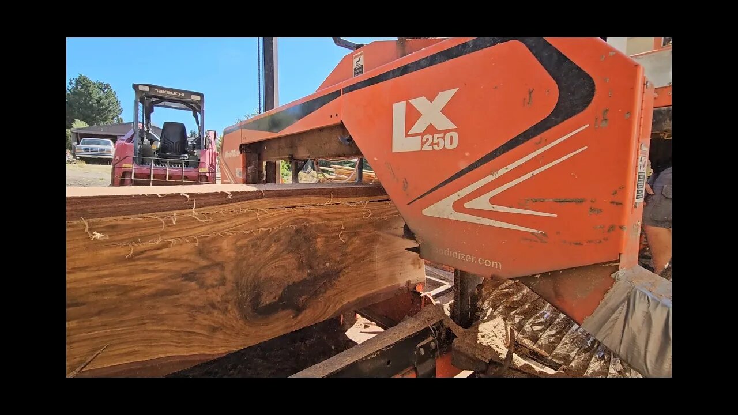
Estimate the depth separation of pixel (454,101) relative to pixel (595,297).
a. 0.7 feet
b. 1.1 feet
a
Could you check if the wood-mizer lx250 sawmill is closer to the camera than 7 feet?
a. No
b. Yes
b
Estimate how far from the lens the walnut log is.
a. 2.6 feet
b. 4.9 feet
c. 9.4 feet
b
Checking: how far is pixel (206,271) from my camera right now?
a. 2.3 feet
b. 4.8 feet
b
